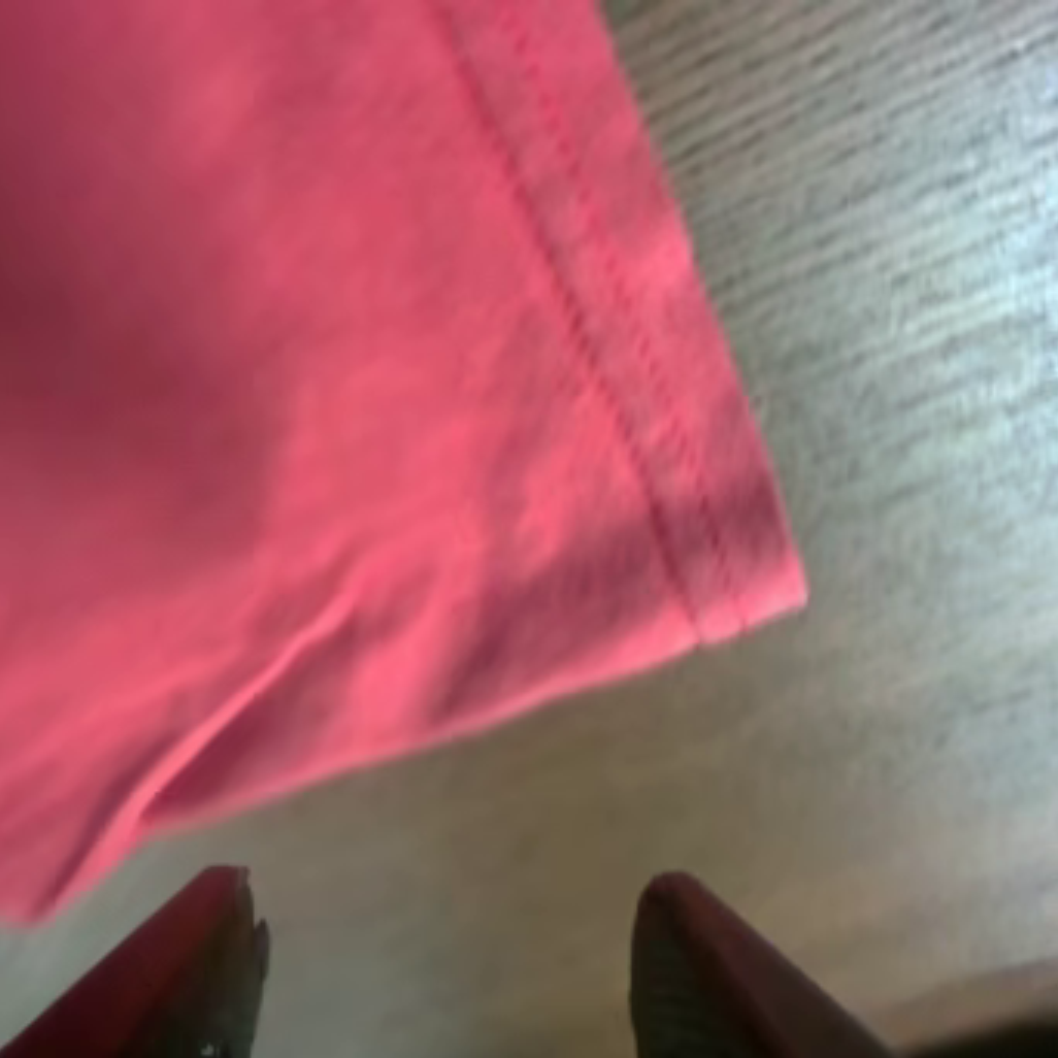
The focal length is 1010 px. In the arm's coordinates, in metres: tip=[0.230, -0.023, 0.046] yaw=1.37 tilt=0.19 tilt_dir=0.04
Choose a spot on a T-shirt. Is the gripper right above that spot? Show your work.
T-shirt: pixel (112, 434)
Where the gripper would land: (426, 577)
Offset right in the image ≈ -0.039 m
Offset up in the image ≈ 0.024 m
Image right, in the arm's axes = (cos(yaw), sin(yaw)) = (cos(1.37), sin(1.37)) = (0.199, 0.980)
Image up, in the arm's axes = (-sin(yaw), cos(yaw)) = (-0.980, 0.199)
Move = offset right × image right + offset up × image up = -0.039 × (0.199, 0.980) + 0.024 × (-0.980, 0.199) = (-0.031, -0.033) m
Target = tip + move = (0.230, -0.023) + (-0.031, -0.033) = (0.199, -0.056) m
Distance to move = √((-0.031)² + (-0.033)²) = 0.045 m
Lined up (within 0.02 m)? 0.045 ≥ 0.02, so no
